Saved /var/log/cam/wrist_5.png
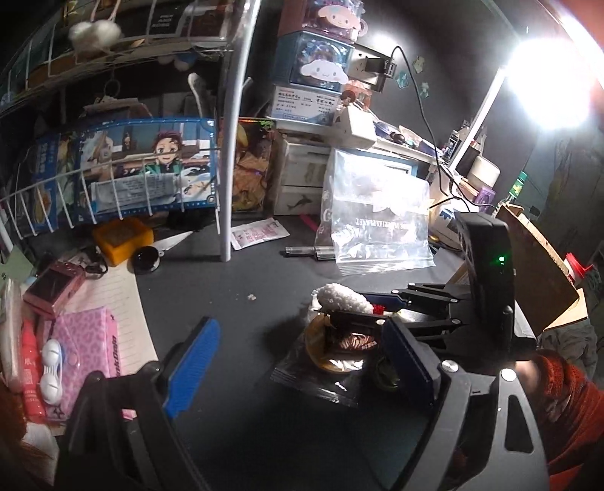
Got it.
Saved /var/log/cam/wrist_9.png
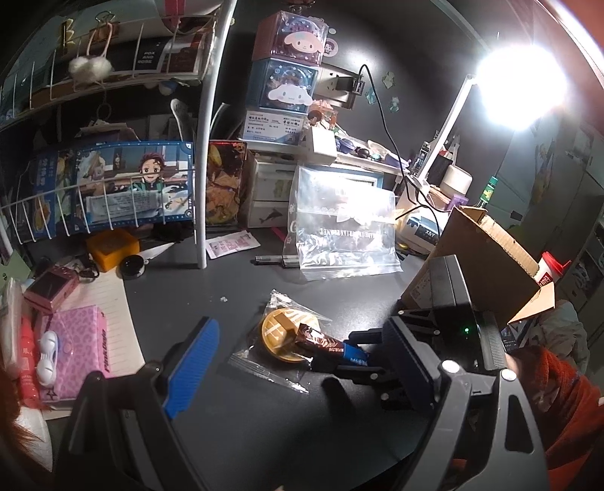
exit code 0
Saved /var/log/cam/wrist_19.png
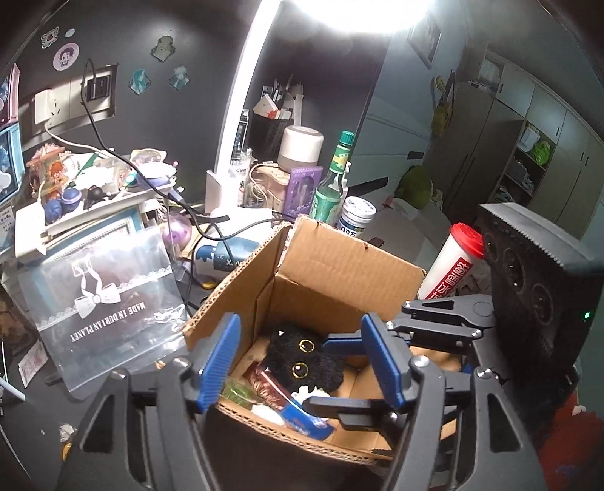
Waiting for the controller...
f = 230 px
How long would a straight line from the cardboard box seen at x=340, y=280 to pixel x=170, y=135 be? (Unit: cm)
Around 42.0 cm
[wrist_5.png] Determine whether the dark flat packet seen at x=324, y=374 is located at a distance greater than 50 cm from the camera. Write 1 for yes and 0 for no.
0
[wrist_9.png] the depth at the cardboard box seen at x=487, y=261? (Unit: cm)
Around 20.9 cm
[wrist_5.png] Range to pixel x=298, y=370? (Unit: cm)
Around 20.7 cm
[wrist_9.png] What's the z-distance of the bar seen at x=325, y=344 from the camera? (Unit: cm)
Around 23.4 cm
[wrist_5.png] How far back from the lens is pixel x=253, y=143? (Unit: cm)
Around 28.4 cm
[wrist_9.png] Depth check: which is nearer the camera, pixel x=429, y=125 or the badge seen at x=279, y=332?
The badge seen at x=279, y=332
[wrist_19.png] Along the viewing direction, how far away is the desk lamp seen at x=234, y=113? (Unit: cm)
Around 28.9 cm
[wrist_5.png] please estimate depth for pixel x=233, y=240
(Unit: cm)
Around 31.6 cm
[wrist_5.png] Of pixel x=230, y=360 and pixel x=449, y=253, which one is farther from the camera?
Pixel x=449, y=253
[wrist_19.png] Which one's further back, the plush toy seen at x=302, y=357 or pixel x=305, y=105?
Pixel x=305, y=105
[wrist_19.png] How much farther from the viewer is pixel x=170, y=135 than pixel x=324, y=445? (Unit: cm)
Around 27.9 cm
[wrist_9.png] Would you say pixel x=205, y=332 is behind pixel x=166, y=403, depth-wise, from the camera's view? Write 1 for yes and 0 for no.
1
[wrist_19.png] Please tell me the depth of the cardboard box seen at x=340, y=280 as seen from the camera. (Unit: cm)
Around 23.7 cm
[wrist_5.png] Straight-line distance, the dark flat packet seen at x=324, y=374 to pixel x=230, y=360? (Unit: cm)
Around 9.4 cm
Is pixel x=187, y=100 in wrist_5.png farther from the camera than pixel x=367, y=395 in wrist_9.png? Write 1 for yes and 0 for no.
1
